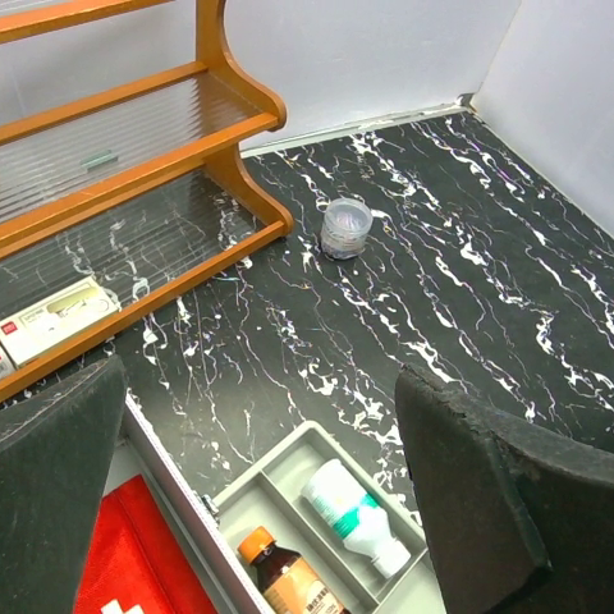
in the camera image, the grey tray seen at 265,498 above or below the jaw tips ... below
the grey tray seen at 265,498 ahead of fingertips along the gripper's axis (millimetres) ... 81
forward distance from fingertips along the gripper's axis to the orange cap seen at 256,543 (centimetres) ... 3.4
